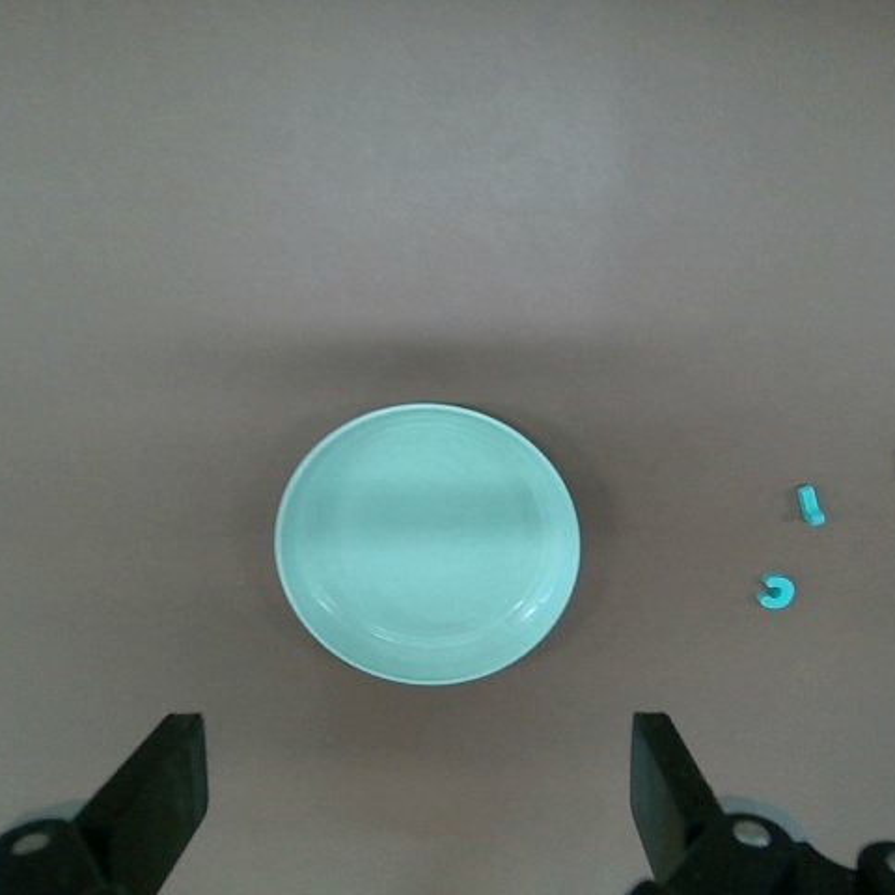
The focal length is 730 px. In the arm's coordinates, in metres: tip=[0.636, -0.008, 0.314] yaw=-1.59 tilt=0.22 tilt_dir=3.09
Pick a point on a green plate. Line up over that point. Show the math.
Green plate: pixel (429, 536)
Where the gripper would land: (452, 413)
Gap right in the picture ≈ -0.017 m
Gap up in the picture ≈ -0.088 m
Picture right, in the arm's axes = (cos(yaw), sin(yaw)) = (cos(-1.59), sin(-1.59)) = (-0.019, -1.000)
Picture up, in the arm's axes = (-sin(yaw), cos(yaw)) = (1.000, -0.019)
Move = gap right · picture right + gap up · picture up = -0.017 · (-0.019, -1.000) + (-0.088) · (1.000, -0.019) = (-0.088, 0.019) m
Target = tip + move = (0.636, -0.008) + (-0.088, 0.019) = (0.548, 0.011) m
Distance to move = √((-0.088)² + 0.019²) = 0.090 m
Lined up before moving (within 0.02 m)? 0.090 ≥ 0.02, so no
